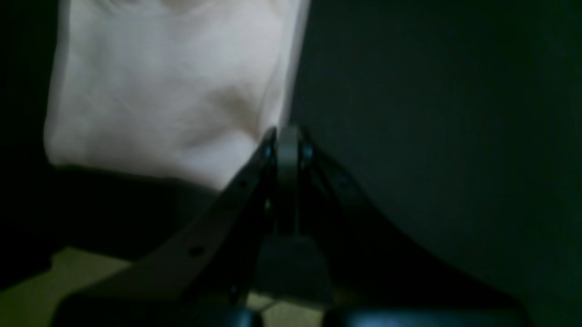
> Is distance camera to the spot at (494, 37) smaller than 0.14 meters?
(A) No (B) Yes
(A)
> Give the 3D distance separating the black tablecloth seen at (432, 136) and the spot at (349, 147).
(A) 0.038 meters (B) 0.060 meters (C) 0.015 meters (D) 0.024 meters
(B)
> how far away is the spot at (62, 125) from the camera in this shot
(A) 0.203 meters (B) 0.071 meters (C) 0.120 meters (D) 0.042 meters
(A)
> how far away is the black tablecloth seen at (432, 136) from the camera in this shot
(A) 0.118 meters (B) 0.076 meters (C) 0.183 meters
(C)
